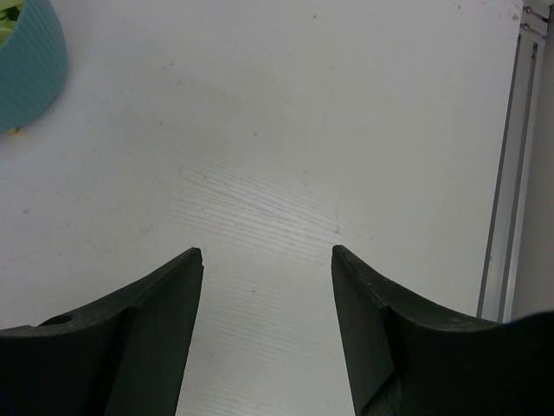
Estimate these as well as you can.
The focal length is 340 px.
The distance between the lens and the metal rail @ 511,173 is 41.2 centimetres.
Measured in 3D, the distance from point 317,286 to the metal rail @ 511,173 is 28.7 centimetres.
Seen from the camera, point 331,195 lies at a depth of 34.0 centimetres.
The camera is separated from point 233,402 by 28.9 centimetres.
